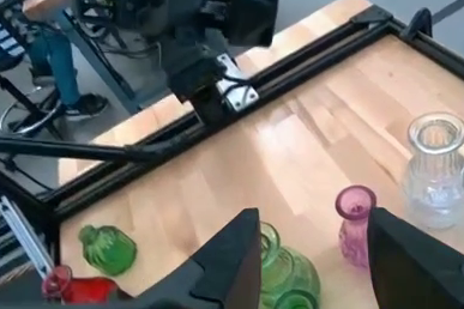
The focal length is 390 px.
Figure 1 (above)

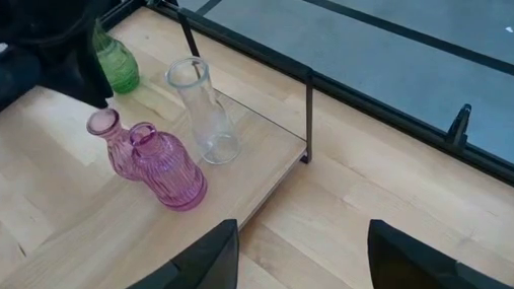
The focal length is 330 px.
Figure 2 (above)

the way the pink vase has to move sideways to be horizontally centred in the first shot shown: left.
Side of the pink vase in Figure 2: left.
